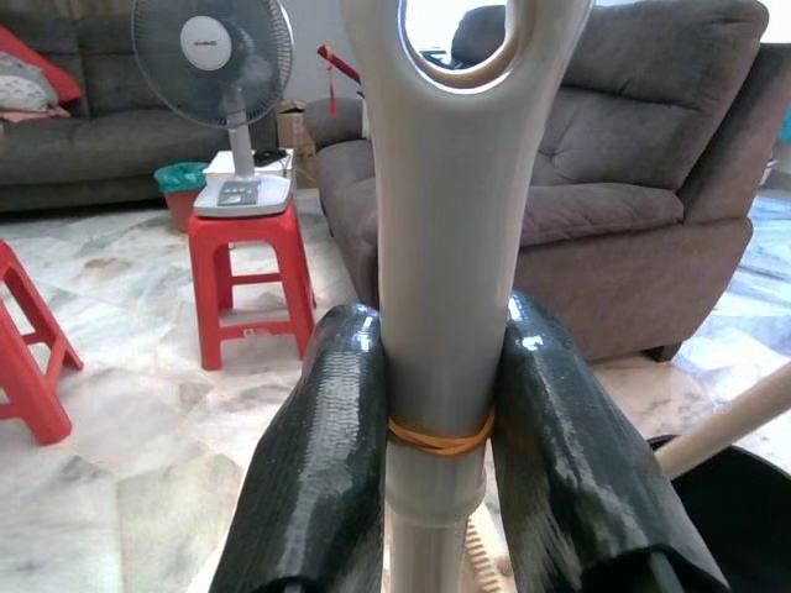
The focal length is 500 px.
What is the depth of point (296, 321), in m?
1.33
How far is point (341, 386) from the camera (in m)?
0.07
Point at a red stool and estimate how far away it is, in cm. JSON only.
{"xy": [213, 278], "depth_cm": 125.6}
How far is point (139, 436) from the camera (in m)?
1.15
